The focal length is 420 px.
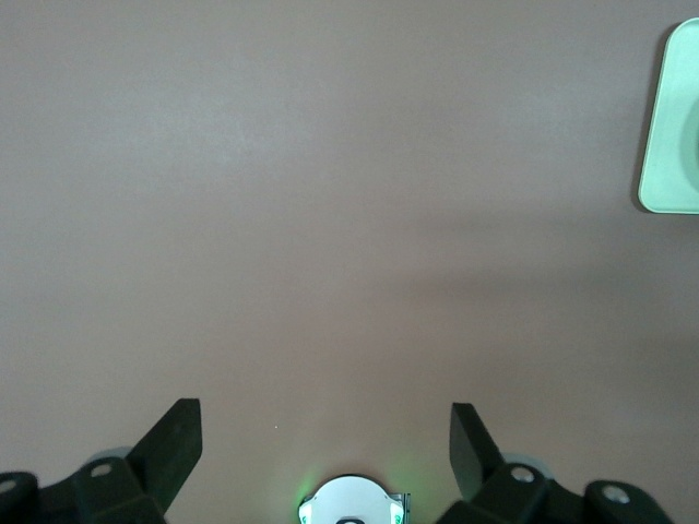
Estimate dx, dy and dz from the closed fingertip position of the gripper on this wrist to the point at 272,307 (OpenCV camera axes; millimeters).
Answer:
(-118, 3, 514)

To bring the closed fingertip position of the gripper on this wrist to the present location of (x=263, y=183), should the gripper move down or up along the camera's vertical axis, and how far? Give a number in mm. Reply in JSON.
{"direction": "up", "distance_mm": 187}

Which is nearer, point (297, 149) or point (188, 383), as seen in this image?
point (297, 149)

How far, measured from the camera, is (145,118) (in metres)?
0.616

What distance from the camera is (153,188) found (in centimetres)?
63.8

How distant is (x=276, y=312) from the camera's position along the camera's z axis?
2.234ft

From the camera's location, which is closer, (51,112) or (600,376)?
(51,112)

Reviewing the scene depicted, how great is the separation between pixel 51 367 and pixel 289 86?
603 millimetres

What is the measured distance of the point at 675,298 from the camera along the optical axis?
67.3 cm

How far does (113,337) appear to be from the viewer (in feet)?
2.267

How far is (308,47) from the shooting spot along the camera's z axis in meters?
0.595

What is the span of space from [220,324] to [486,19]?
60.4 cm

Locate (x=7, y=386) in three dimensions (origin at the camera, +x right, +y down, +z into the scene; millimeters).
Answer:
(-585, 204, 710)

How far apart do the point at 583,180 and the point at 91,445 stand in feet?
3.040

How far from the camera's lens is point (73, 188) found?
63.9 centimetres

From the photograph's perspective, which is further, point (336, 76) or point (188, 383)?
point (188, 383)

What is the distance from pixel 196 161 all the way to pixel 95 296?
277 millimetres

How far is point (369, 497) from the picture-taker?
0.734 m

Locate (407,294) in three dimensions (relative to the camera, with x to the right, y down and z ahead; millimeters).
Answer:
(87, 44, 672)

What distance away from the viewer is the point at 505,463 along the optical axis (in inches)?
4.51

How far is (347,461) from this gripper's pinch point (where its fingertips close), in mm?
640

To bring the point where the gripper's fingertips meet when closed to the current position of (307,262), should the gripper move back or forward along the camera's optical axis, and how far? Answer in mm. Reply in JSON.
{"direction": "forward", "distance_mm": 498}

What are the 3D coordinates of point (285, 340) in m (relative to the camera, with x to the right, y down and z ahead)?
(-0.110, 0.120, 0.691)

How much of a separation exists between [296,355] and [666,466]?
678mm

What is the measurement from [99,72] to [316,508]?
0.776 metres
